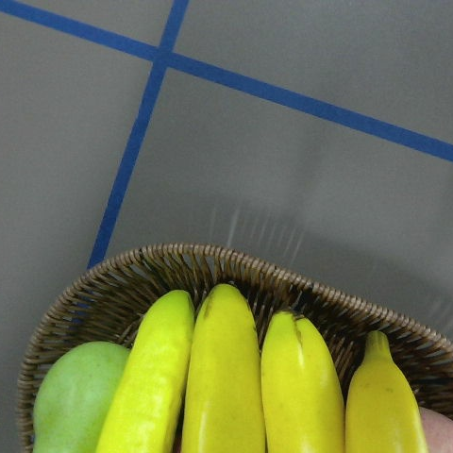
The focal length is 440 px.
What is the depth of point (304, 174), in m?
0.283
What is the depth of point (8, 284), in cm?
32.1
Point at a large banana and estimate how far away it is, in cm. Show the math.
Position in the image: (299, 379)
Edges: (261, 384), (338, 381)
Size in the image = sqrt((338 - 261)**2 + (384 - 381)**2) = 77 px
Physical size ~ 3.8 cm
Distance from the camera = focal length * physical size / size in the image = 440 * 3.8 / 77 = 21.7 cm
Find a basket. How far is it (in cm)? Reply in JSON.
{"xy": [105, 304], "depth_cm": 28.8}
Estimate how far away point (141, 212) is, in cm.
30.2
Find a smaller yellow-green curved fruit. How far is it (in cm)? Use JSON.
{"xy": [141, 424], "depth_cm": 21.7}
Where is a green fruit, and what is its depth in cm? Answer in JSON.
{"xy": [79, 384], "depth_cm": 24.8}
